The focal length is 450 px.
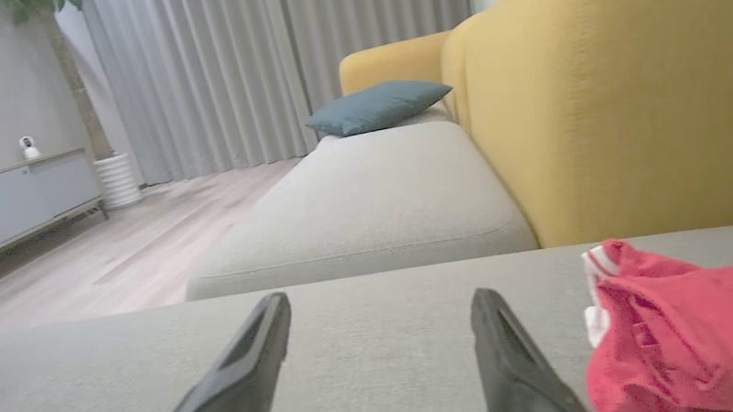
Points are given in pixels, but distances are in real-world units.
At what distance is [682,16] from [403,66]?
2453mm

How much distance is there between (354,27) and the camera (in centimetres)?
364.3

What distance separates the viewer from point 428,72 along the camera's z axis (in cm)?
280.9

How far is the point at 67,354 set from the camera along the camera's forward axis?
1.423 feet

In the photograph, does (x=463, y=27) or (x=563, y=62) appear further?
(x=463, y=27)

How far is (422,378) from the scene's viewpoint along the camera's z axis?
0.905 ft

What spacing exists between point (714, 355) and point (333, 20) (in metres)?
3.78

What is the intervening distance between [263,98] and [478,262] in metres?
3.64

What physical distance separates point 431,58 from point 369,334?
104.48 inches

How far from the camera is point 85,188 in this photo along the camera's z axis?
9.617 ft

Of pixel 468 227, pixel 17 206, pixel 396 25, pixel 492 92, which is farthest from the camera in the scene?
pixel 396 25

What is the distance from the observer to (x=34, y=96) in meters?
3.12

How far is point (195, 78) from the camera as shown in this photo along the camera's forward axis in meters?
3.84

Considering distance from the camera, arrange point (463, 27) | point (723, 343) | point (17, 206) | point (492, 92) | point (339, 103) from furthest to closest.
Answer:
point (17, 206) → point (339, 103) → point (463, 27) → point (492, 92) → point (723, 343)

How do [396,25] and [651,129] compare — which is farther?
[396,25]

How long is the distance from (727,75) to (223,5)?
3759 millimetres

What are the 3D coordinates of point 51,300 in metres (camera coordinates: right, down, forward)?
(-1.234, 0.369, 1.738)

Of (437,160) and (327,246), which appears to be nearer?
(327,246)

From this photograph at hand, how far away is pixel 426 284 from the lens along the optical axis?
414mm

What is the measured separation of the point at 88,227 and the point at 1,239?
668 millimetres

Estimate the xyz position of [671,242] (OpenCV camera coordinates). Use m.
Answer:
(0.289, 0.034, 0.418)

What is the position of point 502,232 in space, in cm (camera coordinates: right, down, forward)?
(19.5, 3.8, 64.3)

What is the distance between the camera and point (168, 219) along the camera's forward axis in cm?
267.3
